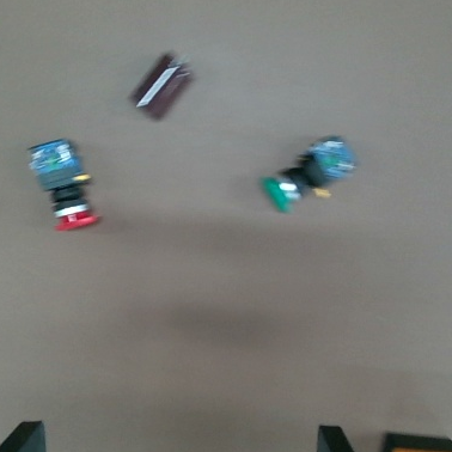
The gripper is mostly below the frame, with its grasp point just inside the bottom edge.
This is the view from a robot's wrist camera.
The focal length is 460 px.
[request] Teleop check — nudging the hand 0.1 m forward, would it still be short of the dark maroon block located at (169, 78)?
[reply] Yep
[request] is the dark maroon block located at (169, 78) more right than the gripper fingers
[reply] Nope
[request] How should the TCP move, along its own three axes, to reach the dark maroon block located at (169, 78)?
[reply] Left: 0.027 m, up: 0.193 m, forward: 0.257 m
